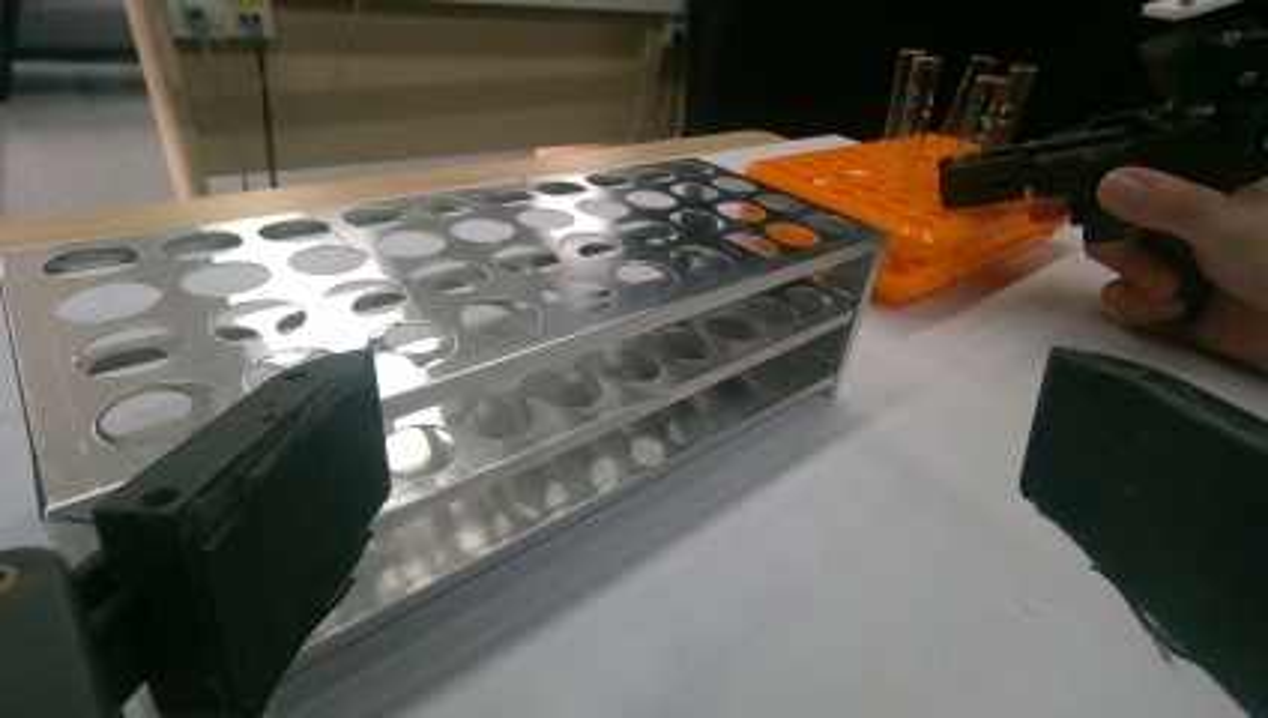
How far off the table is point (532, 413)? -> It's 5.4 centimeters up.
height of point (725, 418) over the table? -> It's 1.7 centimeters up.
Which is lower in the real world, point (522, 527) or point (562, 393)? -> Point (522, 527) is lower.
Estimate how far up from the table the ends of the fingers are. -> I'd estimate 9.1 centimeters.
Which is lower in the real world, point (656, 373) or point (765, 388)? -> Point (765, 388) is lower.
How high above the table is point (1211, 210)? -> Its height is 8.0 centimeters.
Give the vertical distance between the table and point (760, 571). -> It's 0.0 centimeters up.
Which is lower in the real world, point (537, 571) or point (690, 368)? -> Point (537, 571) is lower.
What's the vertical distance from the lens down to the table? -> It's 14.9 centimeters up.
